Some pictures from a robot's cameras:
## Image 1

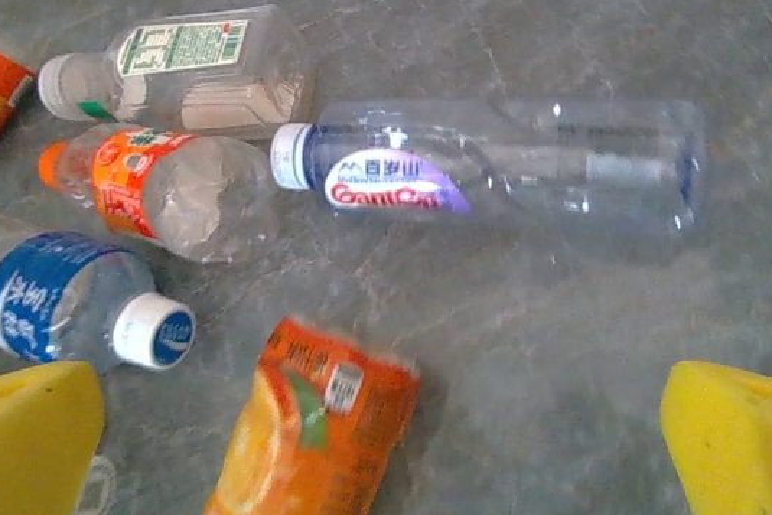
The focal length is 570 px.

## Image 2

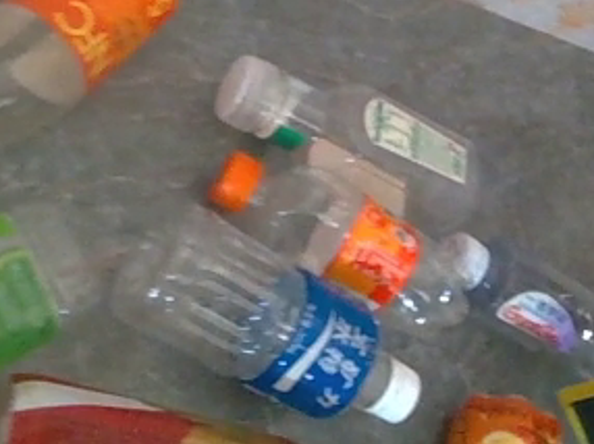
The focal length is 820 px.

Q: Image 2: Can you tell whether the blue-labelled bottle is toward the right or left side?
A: left
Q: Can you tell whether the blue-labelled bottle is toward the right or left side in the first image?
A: right
